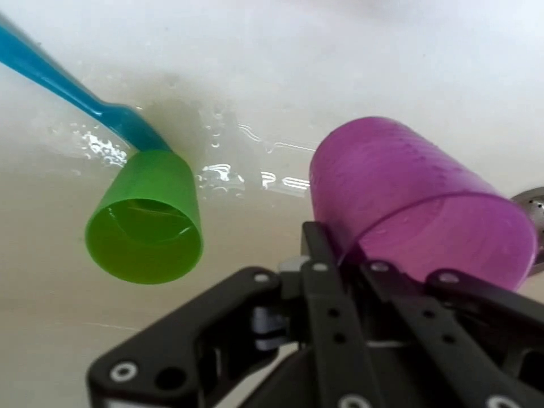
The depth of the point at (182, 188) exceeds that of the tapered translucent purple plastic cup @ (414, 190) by 0.16 meters.
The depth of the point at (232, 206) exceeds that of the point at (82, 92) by 0.06 meters.
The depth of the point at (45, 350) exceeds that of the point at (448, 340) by 0.33 meters.
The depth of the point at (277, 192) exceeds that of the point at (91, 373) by 0.28 meters.
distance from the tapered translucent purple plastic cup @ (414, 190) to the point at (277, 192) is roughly 0.23 meters
